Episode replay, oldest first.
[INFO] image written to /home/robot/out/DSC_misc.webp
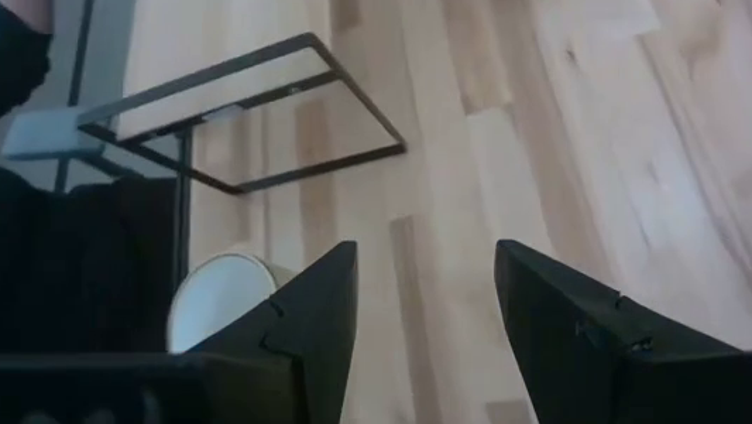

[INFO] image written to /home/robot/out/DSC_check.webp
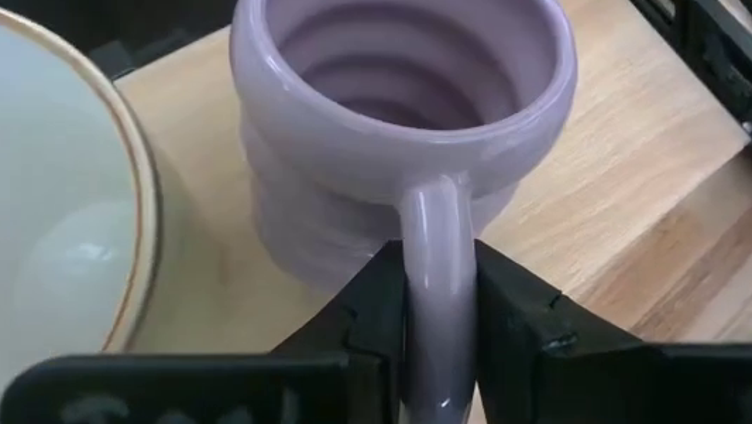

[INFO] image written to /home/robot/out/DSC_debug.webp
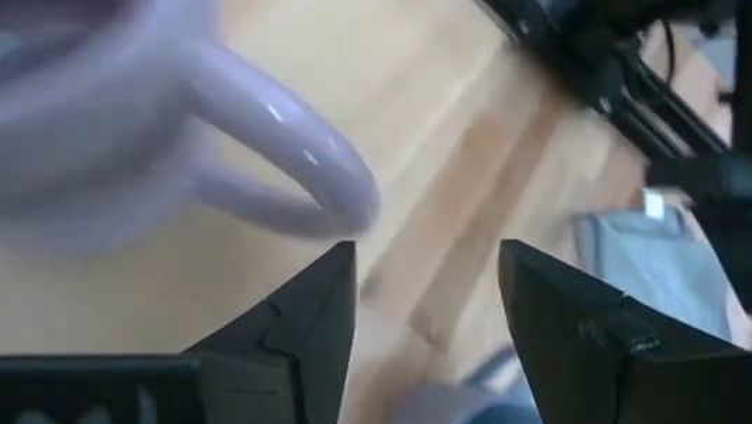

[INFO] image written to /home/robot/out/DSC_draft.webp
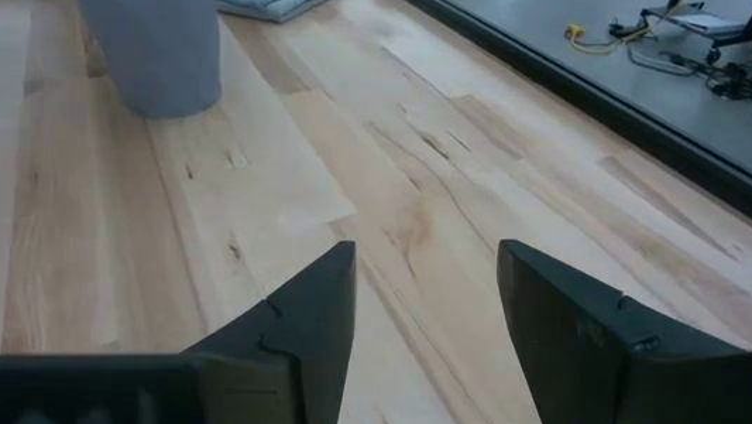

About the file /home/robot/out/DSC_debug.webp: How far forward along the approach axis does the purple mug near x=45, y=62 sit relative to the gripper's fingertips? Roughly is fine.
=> approximately 68 mm
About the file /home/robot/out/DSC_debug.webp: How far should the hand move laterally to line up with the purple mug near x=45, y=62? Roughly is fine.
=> left: 130 mm
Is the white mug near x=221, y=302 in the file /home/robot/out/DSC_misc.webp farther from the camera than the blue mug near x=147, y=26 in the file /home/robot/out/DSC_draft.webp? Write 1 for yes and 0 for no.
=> 1
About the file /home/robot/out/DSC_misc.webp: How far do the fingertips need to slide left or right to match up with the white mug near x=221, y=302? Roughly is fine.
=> left: 135 mm
